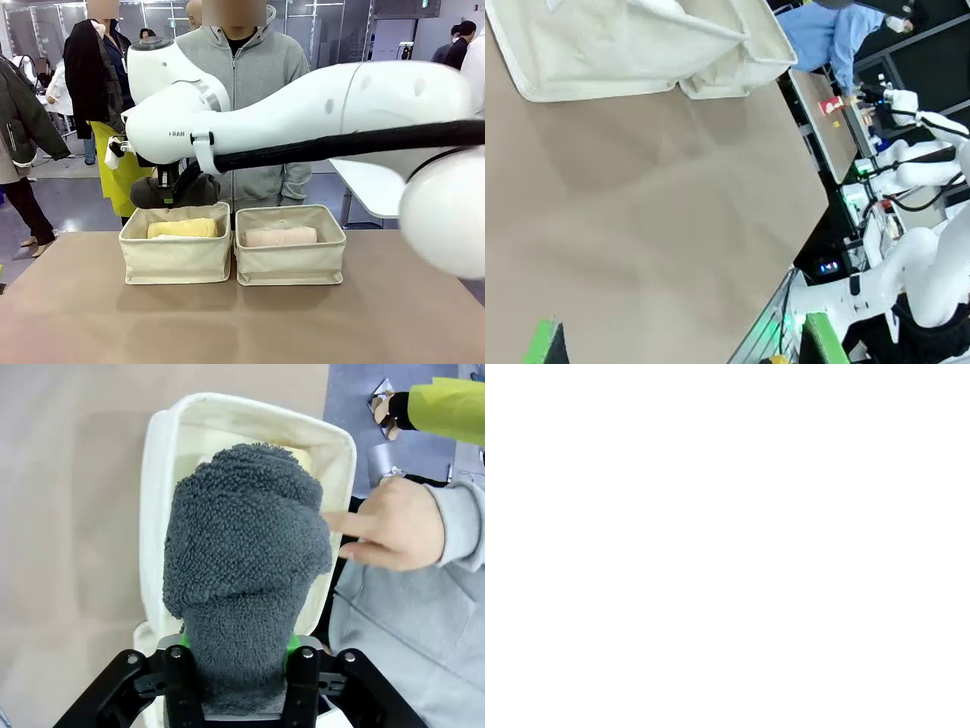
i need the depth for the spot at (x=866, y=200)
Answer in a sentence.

The spot at (x=866, y=200) appears at a camera distance of 2074 mm.

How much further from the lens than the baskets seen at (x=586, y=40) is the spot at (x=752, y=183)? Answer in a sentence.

From the viewpoint, the spot at (x=752, y=183) is farther than the baskets seen at (x=586, y=40) by approximately 396 mm.

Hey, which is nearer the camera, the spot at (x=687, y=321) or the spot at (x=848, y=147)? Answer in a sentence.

When the spot at (x=687, y=321) and the spot at (x=848, y=147) are compared by distance to the camera, the closer is the spot at (x=687, y=321).

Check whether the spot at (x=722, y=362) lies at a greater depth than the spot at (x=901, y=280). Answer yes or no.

no

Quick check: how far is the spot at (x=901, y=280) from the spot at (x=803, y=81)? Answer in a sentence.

The Euclidean distance from the spot at (x=901, y=280) to the spot at (x=803, y=81) measures 1447 mm.

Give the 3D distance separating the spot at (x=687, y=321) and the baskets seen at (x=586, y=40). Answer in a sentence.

The distance separating the spot at (x=687, y=321) and the baskets seen at (x=586, y=40) is roughly 286 mm.

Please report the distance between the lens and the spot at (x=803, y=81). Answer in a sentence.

Along the camera's viewing axis, the spot at (x=803, y=81) is 2160 mm out.

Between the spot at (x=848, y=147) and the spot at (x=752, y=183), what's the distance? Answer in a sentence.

As the crow flies, the spot at (x=848, y=147) to the spot at (x=752, y=183) is 2091 mm.

